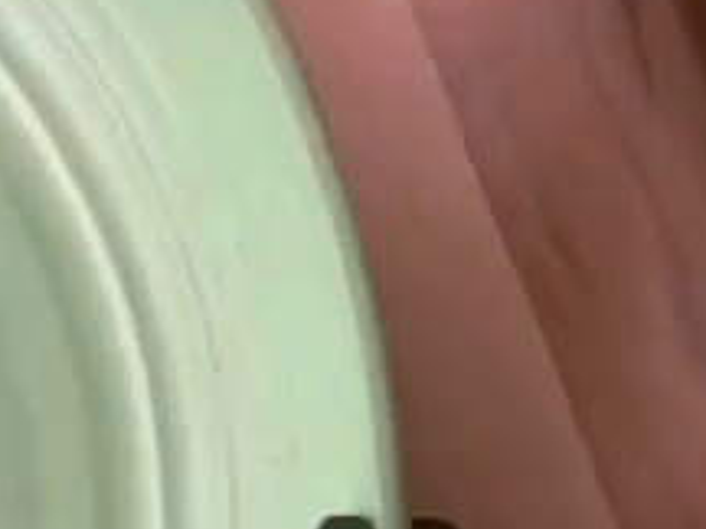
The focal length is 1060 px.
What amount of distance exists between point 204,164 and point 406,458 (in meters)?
0.04

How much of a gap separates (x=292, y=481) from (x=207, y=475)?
0.01 meters

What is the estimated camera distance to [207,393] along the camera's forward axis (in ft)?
0.42

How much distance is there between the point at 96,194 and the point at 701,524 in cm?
8.6

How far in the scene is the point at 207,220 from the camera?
4.96 inches

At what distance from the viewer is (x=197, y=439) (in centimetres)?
13.0

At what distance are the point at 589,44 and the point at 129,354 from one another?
69mm

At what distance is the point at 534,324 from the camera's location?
0.439 feet

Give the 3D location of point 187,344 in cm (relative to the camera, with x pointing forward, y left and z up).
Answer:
(12.9, 2.0, -1.0)

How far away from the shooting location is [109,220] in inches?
5.19

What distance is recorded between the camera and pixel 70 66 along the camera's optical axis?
0.13m

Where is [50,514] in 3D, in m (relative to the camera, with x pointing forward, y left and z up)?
(0.136, 0.040, -0.033)

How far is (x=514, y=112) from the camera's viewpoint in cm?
13.5

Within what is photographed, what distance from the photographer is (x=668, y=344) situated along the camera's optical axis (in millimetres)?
132

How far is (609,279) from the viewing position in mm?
133

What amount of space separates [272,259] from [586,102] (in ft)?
0.14

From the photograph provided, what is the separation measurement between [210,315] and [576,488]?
0.166 ft

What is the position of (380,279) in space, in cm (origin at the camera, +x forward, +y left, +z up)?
(13.6, -0.3, -0.2)
